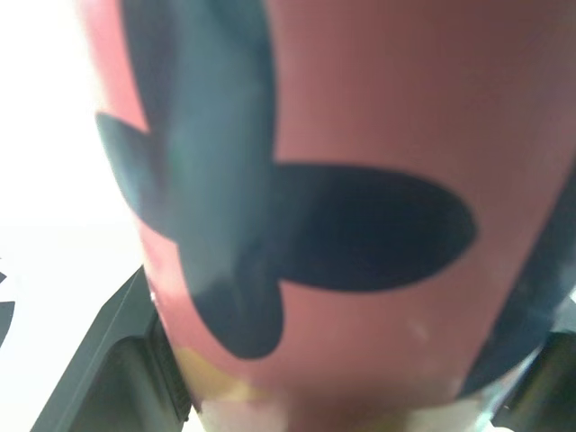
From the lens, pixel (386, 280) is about 6 cm away.
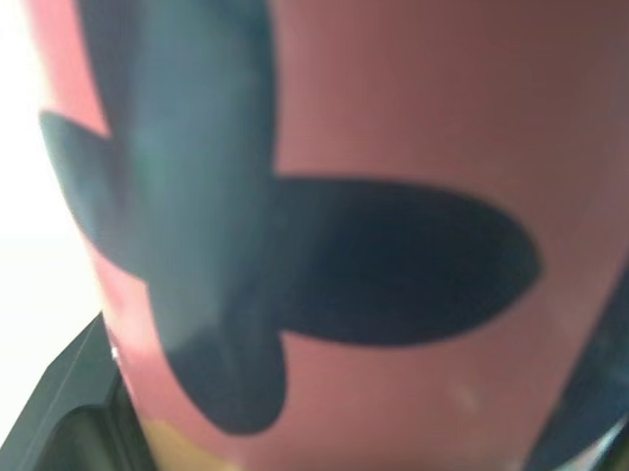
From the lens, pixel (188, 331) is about 7 cm away.
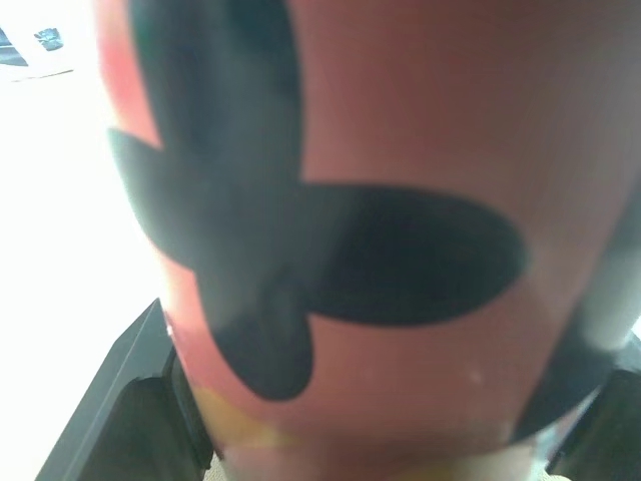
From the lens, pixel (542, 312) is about 6 cm away.
